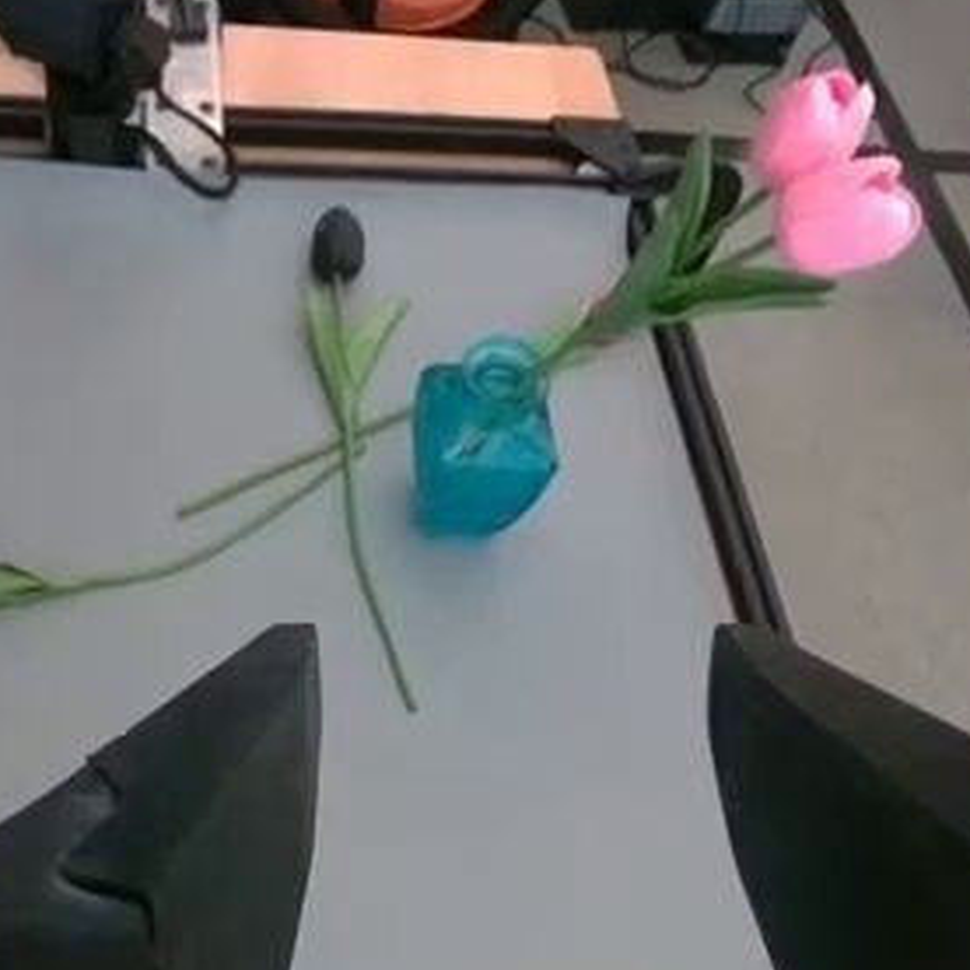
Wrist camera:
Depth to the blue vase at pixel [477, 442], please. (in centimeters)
56.3
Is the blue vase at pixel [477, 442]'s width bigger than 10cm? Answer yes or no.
No.
